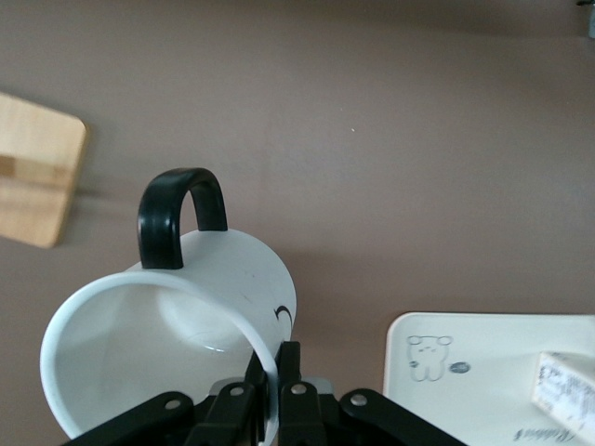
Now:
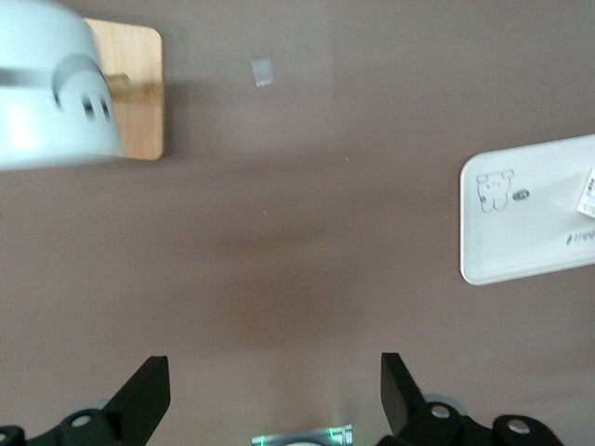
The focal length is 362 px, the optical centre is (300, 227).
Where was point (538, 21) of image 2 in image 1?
[482, 187]
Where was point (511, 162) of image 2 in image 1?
[450, 327]
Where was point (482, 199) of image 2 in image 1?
[413, 363]
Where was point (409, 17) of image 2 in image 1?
[347, 157]
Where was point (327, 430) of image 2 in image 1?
out of view
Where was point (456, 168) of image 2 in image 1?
[385, 323]
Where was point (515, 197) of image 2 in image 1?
[452, 369]
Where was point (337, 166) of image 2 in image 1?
hidden
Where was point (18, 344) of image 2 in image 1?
out of view
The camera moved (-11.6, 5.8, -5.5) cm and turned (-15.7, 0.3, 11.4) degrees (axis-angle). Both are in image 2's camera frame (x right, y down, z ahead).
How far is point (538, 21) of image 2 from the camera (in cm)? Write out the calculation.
In image 1: (482, 187)
Lens distortion: small
With the camera's turn undone = (482, 187) rotated by (15.7, -0.3, -11.4) degrees = (472, 42)
Shift in x = 472 − 538 = -66 px
Pixels from centre = 472 − 300 = 172 px
Depth = (focal length × move right − pixels from centre × move ahead) ÷ shift = (362 × (-11.6) − 172 × (-5.5)) ÷ (-66) = (-4199.2 − (-946)) ÷ (-66) = -3253.2 ÷ (-66) = 49.3 cm
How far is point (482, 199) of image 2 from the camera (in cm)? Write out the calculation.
In image 1: (413, 363)
Lens distortion: small
With the camera's turn undone = (413, 363) rotated by (15.7, -0.3, -11.4) degrees = (419, 236)
Shift in x = 419 − 482 = -63 px
Pixels from centre = 419 − 300 = 119 px
Depth = (focal length × move right − pixels from centre × move ahead) ÷ shift = (362 × (-11.6) − 119 × (-5.5)) ÷ (-63) = (-4199.2 − (-654.5)) ÷ (-63) = -3544.7 ÷ (-63) = 56.3 cm
